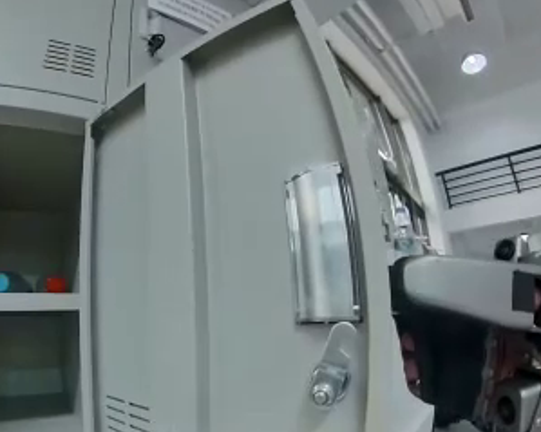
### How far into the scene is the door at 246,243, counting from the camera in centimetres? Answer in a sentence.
The depth is 18 cm.

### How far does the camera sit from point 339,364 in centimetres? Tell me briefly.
14 cm or so.

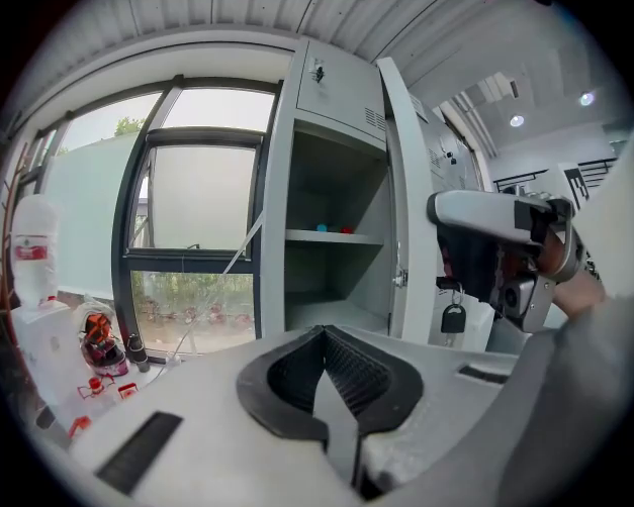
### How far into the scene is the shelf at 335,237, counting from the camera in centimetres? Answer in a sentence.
The depth is 33 cm.

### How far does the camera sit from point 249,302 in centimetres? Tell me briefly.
94 cm or so.

